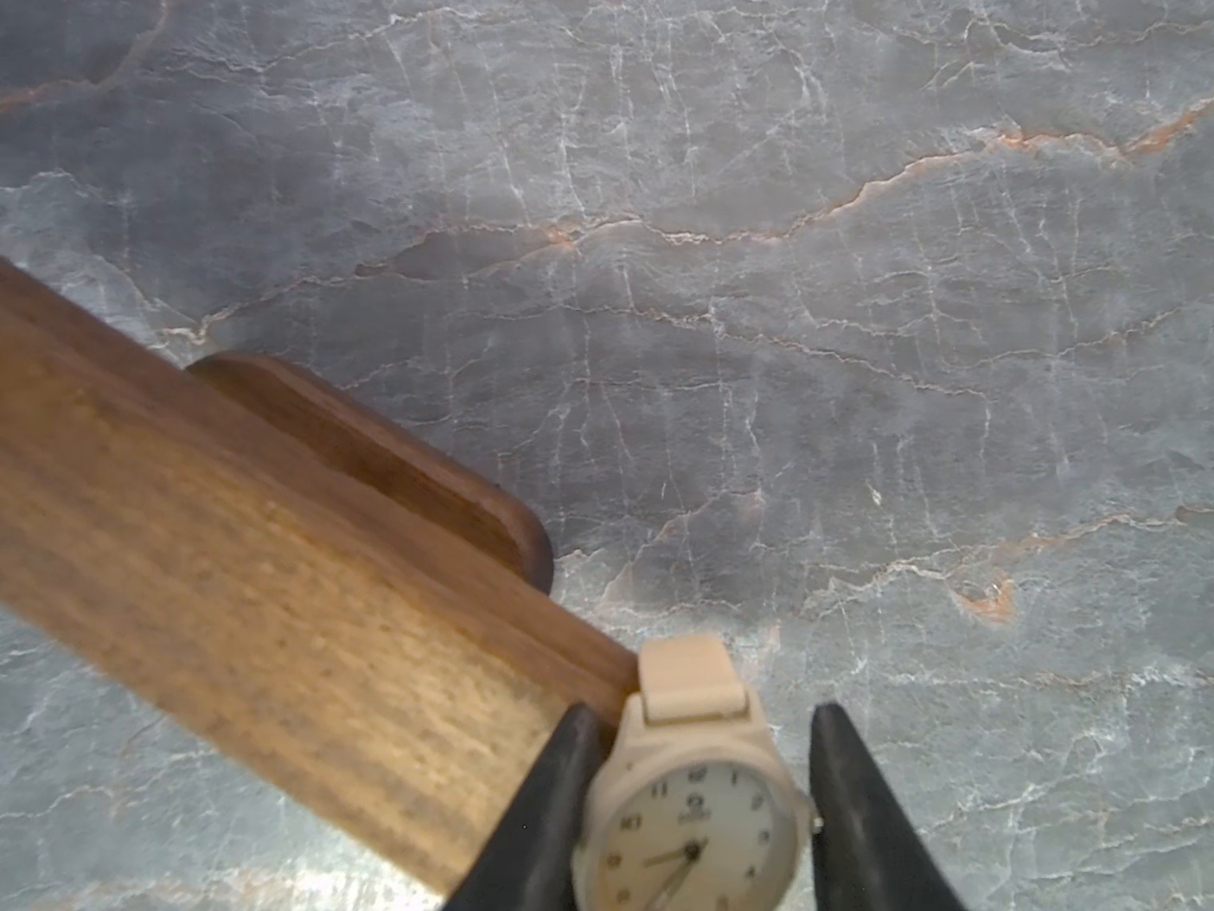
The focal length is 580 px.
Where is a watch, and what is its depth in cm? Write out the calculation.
Location: (692, 843)
Opposite edges: (593, 777), (812, 827)
Size in pixels = √((812 − 593)² + (827 − 777)²) = 225 px
Physical size ≈ 2.9 cm
Depth = focal length × physical size ÷ size in pixels = 580 × 2.9 ÷ 225 = 7.5 cm
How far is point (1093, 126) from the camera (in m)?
0.205
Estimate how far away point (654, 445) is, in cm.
19.0
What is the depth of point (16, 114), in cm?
20.1
